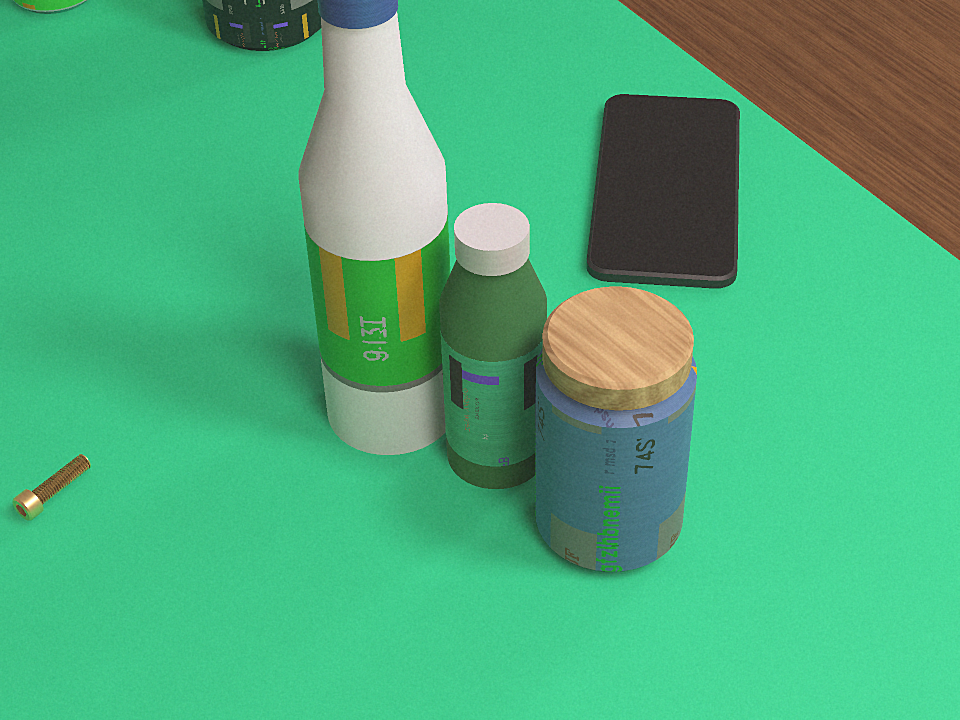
Depth reading at the jar near column 613, row 427? (Unit: millimeters) Answer in a sentence. The range from the camera to the jar near column 613, row 427 is 623mm.
How far does the bottle near column 375, row 237 lie from the point of view of this shot? (Unit: millimeters) Answer in a sentence. In this image, the depth of the bottle near column 375, row 237 is roughly 654mm.
Where along the depth axis is the bolt near column 49, row 488, counting from the camera? (Unit: millimeters) Answer in a sentence. Looking through the camera, the bolt near column 49, row 488 is about 720mm away.
does the surface at column 241, row 601 exceed 500mm in distance from the camera Yes
How much distance separates the camera from the surface at column 616, row 509? (Unit: millimeters) Answer in a sentence. The range from the camera to the surface at column 616, row 509 is 656mm.
What distance is the surface at column 857, row 707 from the camera at? (Unit: millimeters) Answer in a sentence. As far as I can tell, the surface at column 857, row 707 is 639mm from the camera.
Which has the larger distance to the camera, the surface at column 708, row 378 or the surface at column 643, row 115? Answer in a sentence. Of the surface at column 708, row 378 and the surface at column 643, row 115, the one with the larger depth is the surface at column 643, row 115.
